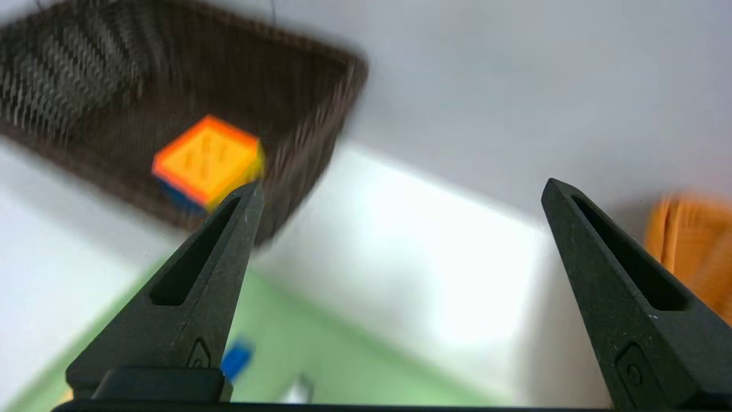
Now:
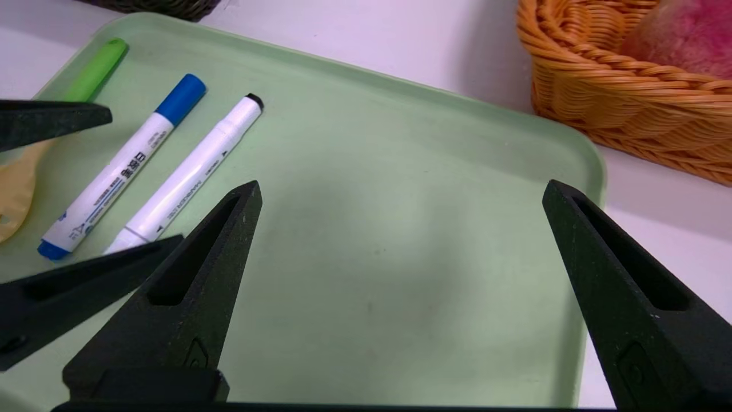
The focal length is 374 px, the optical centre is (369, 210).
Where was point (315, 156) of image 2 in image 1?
out of view
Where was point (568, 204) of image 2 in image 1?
on the gripper
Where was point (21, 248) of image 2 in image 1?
out of view
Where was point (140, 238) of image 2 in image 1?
out of view
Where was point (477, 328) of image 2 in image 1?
out of view
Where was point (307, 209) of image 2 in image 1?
out of view
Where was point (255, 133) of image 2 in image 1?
out of view
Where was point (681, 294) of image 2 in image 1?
on the gripper
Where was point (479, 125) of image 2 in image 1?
out of view
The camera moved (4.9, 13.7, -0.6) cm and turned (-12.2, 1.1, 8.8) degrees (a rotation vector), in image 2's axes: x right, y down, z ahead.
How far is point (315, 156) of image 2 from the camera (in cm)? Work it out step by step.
In image 1: out of view, so can't triangulate
Depth ≈ 24.9 cm
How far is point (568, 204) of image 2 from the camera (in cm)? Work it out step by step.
In image 1: it moves with the camera, so can't triangulate
Depth ≈ 11.3 cm
